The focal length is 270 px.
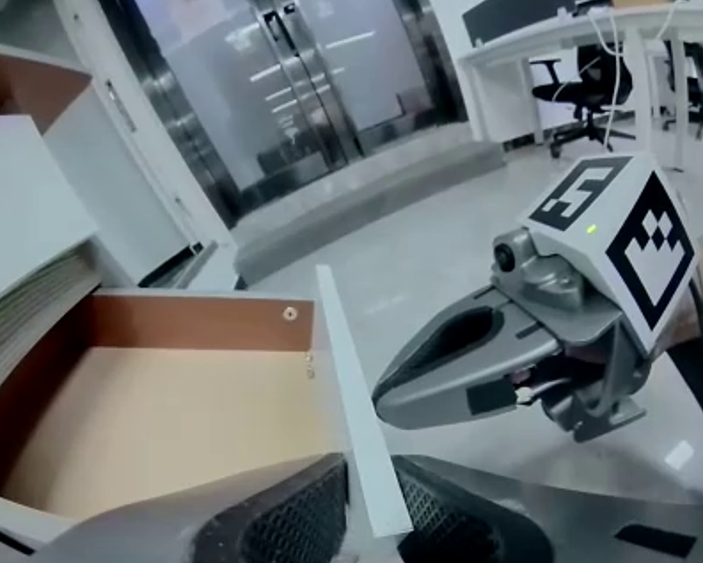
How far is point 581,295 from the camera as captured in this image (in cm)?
9.5

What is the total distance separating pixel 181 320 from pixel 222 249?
1488 mm

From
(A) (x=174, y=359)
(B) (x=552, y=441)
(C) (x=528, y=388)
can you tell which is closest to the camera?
(C) (x=528, y=388)

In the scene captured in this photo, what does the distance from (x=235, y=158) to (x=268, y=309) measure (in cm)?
183.8

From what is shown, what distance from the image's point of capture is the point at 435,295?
0.891 m

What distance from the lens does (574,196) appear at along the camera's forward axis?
0.111 m

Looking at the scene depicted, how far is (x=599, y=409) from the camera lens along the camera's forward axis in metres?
0.094

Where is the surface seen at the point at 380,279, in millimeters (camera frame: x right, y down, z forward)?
(120, -9, 1095)

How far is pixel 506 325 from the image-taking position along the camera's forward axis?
12.4 centimetres

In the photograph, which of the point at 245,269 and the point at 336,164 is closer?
the point at 245,269

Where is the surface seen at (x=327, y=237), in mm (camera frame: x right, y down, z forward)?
(-141, -265, 1599)

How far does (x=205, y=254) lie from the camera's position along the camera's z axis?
1.257 m

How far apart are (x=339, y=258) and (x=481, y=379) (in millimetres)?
1306

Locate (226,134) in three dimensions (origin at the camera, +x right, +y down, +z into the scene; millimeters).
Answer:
(-798, -969, 1583)

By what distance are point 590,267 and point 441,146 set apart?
6.814ft

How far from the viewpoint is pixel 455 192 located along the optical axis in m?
1.552

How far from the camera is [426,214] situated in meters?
1.447

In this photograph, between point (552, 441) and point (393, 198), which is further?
point (393, 198)

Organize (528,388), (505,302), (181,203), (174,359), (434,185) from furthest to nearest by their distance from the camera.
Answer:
1. (434,185)
2. (181,203)
3. (174,359)
4. (505,302)
5. (528,388)

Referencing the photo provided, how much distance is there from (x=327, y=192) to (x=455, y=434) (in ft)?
5.432

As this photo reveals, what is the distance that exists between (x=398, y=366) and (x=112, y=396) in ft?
0.656

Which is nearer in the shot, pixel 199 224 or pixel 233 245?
pixel 199 224

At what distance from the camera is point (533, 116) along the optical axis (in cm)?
172.0
